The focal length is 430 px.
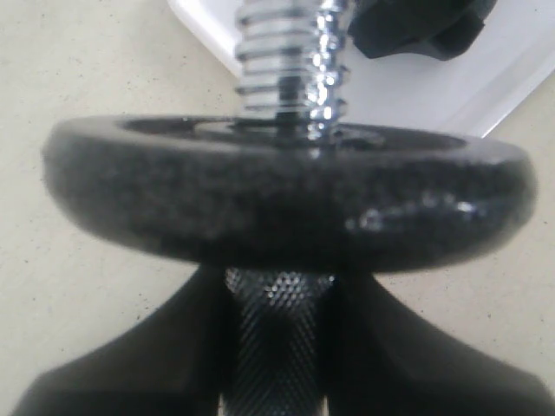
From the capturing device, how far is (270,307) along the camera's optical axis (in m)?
0.09

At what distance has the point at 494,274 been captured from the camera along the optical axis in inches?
8.62

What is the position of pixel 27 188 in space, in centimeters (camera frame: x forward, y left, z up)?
(24.7, 14.2, 0.0)

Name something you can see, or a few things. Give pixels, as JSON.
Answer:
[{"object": "threaded rod", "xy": [290, 60]}]

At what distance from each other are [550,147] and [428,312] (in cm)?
11.6

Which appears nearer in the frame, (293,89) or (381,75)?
(293,89)

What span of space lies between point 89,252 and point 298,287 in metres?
0.17

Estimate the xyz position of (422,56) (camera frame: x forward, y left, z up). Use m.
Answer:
(0.259, -0.088, 0.079)

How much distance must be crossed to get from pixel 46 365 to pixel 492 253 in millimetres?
230

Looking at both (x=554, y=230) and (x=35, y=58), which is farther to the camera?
(x=35, y=58)

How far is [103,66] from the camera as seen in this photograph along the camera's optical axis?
271mm

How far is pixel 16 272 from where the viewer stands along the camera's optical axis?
230mm

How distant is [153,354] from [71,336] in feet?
0.59

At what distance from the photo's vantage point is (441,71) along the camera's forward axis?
256mm

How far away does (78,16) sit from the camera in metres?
0.29

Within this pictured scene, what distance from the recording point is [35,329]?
0.722ft

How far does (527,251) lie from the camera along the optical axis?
222 millimetres

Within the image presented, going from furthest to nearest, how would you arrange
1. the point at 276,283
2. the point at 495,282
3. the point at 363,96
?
the point at 363,96 > the point at 495,282 > the point at 276,283
